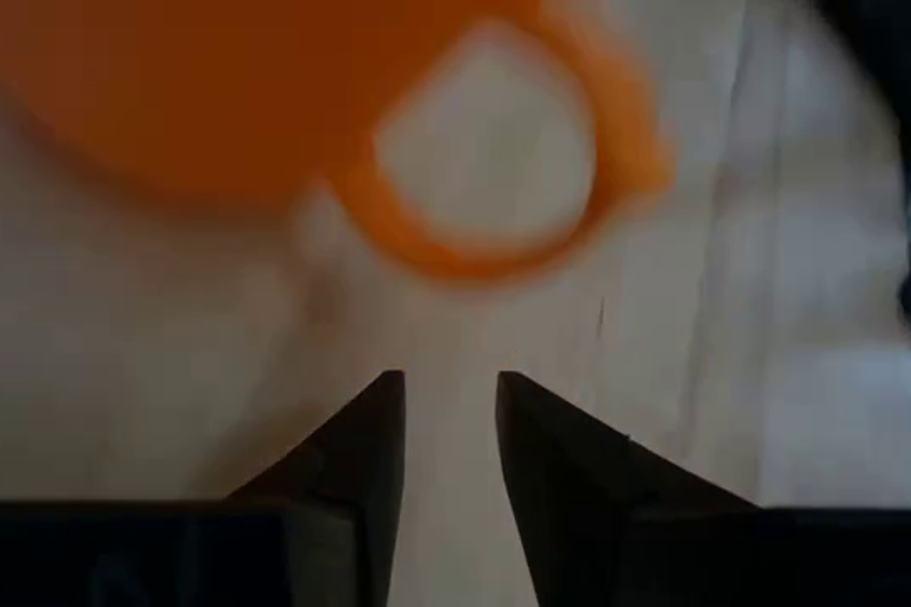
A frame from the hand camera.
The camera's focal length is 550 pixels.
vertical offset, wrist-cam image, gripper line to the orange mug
That's 0.058 m up, gripper frame.
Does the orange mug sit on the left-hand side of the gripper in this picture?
Yes
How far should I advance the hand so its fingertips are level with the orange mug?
Close to 0.034 m.
